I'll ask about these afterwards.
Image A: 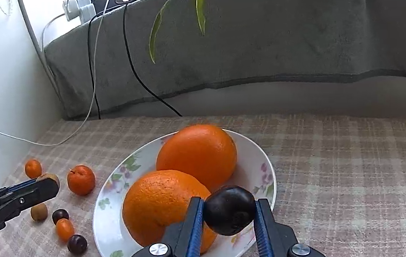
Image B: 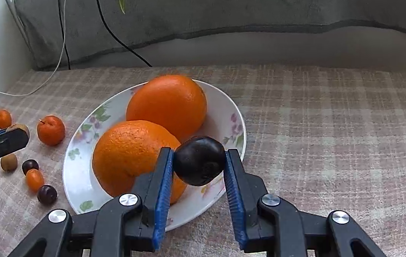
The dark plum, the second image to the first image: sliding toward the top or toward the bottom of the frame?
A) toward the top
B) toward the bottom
B)
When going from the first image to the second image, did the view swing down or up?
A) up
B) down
B)
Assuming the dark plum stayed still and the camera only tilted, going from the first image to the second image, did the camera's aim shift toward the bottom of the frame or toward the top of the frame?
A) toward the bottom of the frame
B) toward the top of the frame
A)
